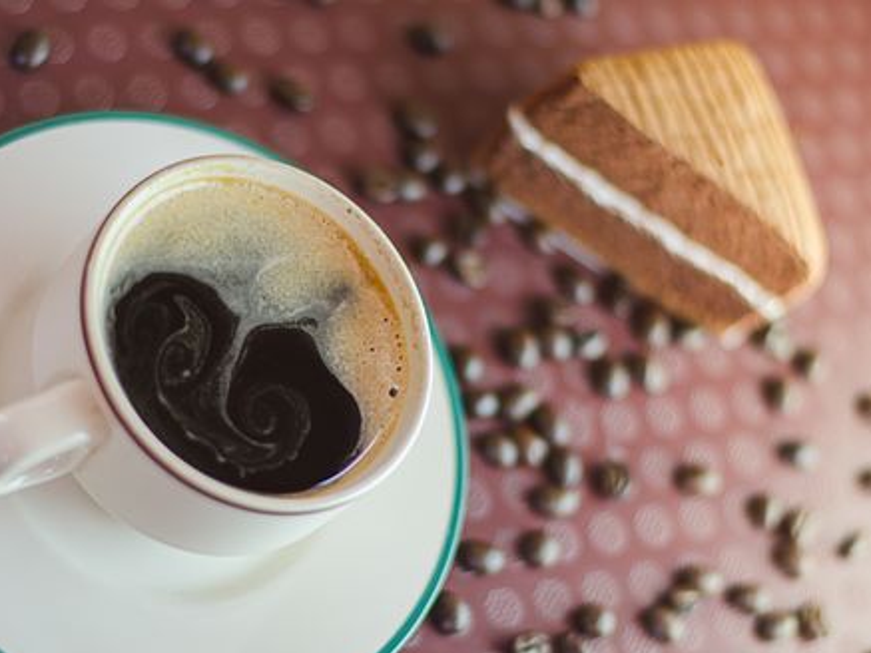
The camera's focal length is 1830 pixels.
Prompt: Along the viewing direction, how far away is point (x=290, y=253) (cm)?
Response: 37.1 cm

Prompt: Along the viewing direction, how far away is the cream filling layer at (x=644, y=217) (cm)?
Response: 48.8 cm

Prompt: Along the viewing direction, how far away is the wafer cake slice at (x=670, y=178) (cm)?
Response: 47.1 cm

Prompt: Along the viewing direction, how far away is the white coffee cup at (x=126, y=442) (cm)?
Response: 32.8 cm

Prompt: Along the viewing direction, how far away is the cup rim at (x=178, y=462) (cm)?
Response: 32.9 cm

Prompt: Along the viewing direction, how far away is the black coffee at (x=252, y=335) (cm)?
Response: 36.4 cm

